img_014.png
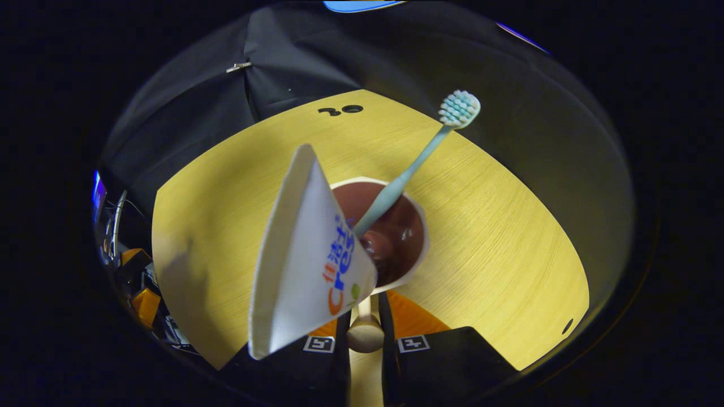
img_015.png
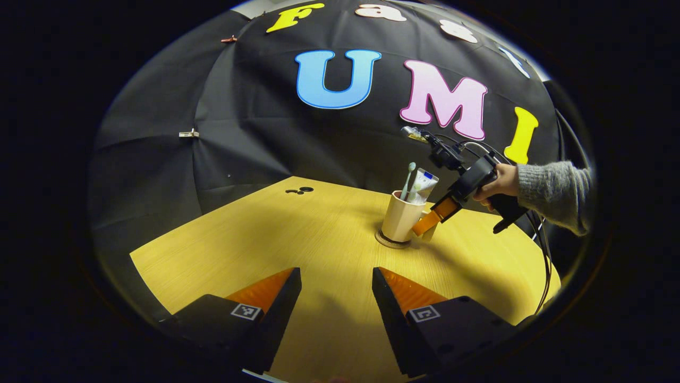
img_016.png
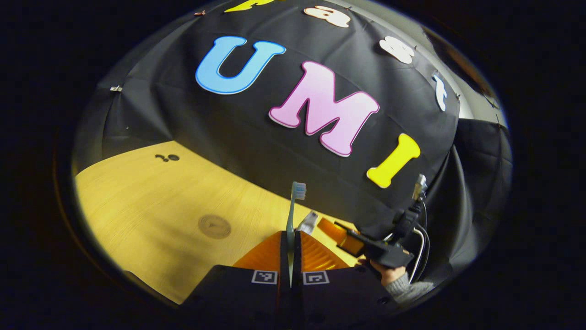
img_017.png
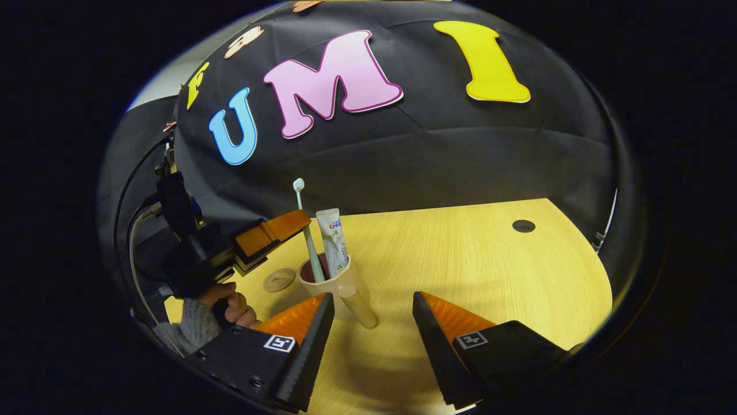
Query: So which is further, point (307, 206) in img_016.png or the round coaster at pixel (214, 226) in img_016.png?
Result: point (307, 206) in img_016.png
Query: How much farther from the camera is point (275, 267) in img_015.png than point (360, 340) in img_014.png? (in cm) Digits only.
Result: 18.0
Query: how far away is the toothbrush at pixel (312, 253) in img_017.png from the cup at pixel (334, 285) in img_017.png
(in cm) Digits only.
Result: 5.7
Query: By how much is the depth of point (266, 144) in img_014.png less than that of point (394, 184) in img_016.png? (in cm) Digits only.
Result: 22.0
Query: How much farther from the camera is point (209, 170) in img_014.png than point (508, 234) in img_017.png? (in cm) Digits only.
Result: 8.1
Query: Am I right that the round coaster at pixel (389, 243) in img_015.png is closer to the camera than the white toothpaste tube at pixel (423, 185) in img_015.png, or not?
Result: nope
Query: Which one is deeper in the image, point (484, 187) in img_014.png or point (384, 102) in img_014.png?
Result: point (384, 102) in img_014.png
